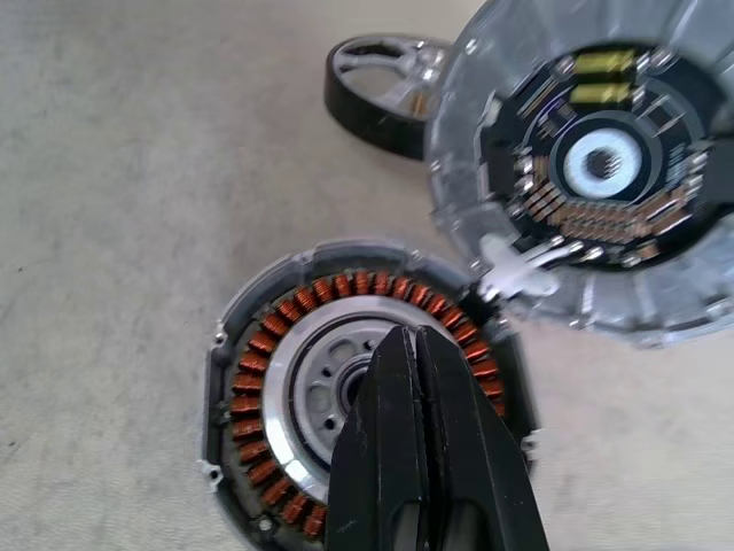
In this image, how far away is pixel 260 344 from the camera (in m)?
0.10

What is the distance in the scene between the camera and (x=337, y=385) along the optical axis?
0.10m

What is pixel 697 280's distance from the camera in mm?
84

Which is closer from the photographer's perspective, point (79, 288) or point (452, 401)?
point (452, 401)

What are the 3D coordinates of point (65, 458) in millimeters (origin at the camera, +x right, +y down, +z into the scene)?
(-67, 42, 101)

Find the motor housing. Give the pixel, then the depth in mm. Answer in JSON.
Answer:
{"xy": [314, 397], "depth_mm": 101}

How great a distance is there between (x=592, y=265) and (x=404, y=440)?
58mm

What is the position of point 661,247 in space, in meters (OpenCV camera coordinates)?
(0.058, -0.006, 0.087)

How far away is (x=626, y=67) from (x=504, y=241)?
0.04 m

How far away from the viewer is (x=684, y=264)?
0.09 m

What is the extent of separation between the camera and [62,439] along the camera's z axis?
103 mm

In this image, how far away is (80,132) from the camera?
147 mm

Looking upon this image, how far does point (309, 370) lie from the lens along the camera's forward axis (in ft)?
0.33

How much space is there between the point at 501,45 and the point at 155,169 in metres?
0.11

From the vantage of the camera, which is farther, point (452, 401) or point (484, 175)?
point (484, 175)

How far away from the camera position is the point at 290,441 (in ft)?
0.31

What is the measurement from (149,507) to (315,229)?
0.09 m

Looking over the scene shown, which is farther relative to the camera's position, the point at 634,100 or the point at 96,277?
the point at 96,277
